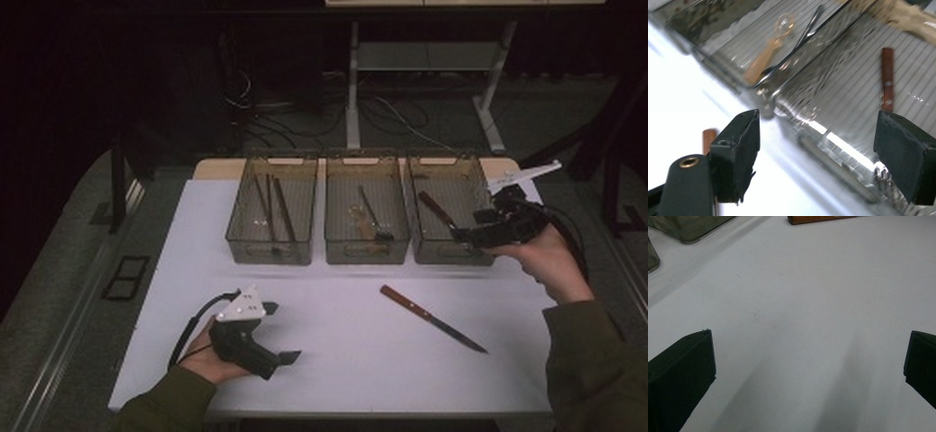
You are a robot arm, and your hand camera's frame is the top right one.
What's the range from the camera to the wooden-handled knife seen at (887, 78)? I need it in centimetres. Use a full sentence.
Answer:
The range from the camera to the wooden-handled knife seen at (887, 78) is 24.7 centimetres.
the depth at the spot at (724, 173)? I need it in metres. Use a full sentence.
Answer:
In camera coordinates, the spot at (724, 173) has a depth of 0.068 metres.
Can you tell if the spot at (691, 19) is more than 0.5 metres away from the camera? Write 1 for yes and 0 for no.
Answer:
0
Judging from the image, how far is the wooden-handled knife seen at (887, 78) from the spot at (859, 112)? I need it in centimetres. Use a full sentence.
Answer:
Measured in 3D, the distance from the wooden-handled knife seen at (887, 78) to the spot at (859, 112) is 6.0 centimetres.
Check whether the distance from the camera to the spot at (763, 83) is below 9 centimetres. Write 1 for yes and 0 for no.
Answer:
0
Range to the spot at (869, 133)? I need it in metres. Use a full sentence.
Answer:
The spot at (869, 133) is at a depth of 0.224 metres.
